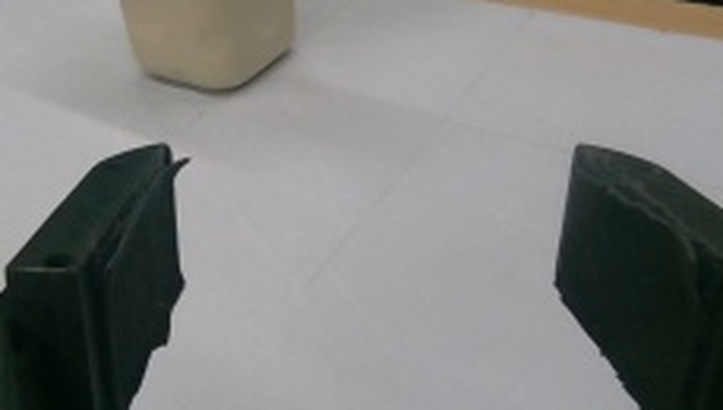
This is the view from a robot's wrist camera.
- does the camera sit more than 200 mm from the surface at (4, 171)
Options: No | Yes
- Yes
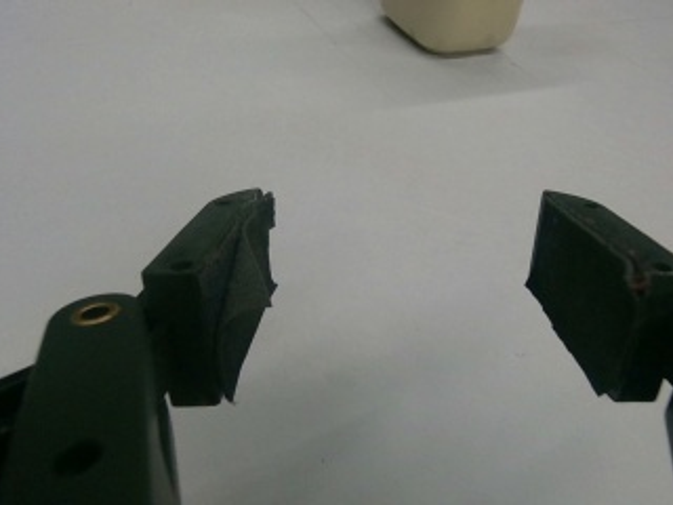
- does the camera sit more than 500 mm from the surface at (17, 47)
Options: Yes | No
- No
